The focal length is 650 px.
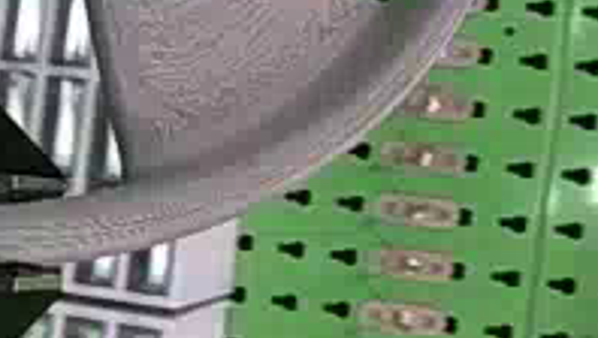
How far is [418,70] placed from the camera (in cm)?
17.3

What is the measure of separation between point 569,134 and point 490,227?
10.9cm

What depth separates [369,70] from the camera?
0.563 feet

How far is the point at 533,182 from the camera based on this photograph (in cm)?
58.2

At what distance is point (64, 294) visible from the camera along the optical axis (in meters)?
0.49

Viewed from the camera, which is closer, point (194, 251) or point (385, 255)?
point (194, 251)

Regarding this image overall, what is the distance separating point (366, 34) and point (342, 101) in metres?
0.03

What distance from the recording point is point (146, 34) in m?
0.16

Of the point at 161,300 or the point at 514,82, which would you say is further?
the point at 514,82

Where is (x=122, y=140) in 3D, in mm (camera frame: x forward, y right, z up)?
(164, -43, 7)

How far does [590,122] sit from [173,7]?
52.6cm

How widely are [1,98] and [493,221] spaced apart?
1.381 feet

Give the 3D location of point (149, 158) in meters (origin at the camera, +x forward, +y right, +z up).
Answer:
(0.163, -0.037, 0.002)

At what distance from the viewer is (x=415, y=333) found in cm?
58.3

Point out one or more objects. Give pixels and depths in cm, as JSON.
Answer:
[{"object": "wheel", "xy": [206, 28], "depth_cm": 16.8}]

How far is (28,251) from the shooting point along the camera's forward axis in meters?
0.13

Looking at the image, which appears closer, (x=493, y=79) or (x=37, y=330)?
(x=37, y=330)

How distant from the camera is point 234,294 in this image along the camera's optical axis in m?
0.62
